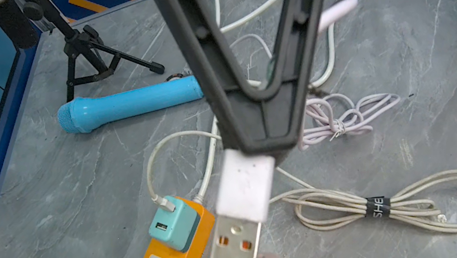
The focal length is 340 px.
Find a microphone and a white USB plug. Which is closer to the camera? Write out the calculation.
Microphone: at (85, 114), depth ~ 47.6 cm
White USB plug: at (246, 172), depth ~ 8.5 cm
Depths: 8.5 < 47.6
Answer: white USB plug
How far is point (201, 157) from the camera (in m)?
0.426
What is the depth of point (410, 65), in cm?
39.7
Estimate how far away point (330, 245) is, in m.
0.339
